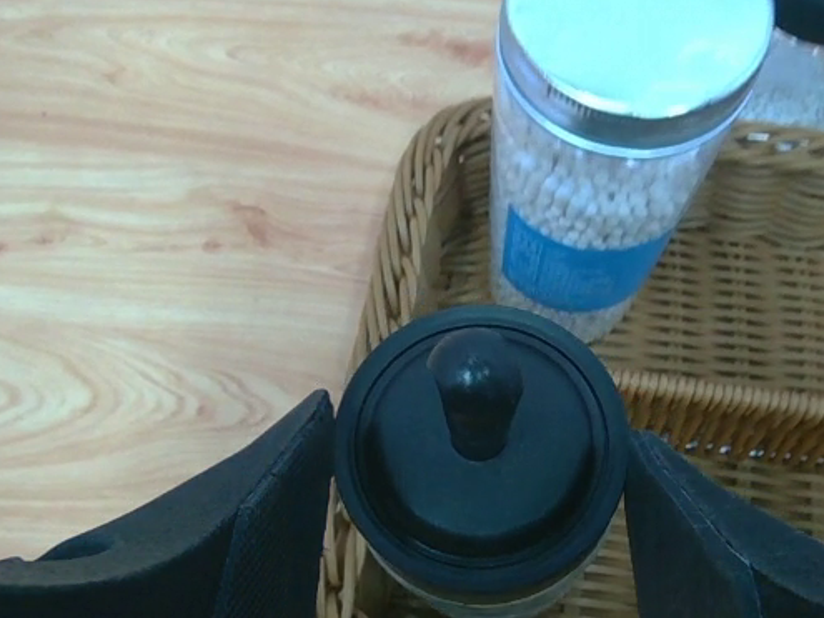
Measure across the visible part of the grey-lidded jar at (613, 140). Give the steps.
Physical size ≈ 5.4 cm
Opposite edges: (493, 136), (719, 145)
Size in pixels = √((719 - 493)² + (145 - 136)²) = 226 px
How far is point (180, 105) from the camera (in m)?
0.336
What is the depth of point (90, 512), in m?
0.269
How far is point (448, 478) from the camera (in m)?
0.133
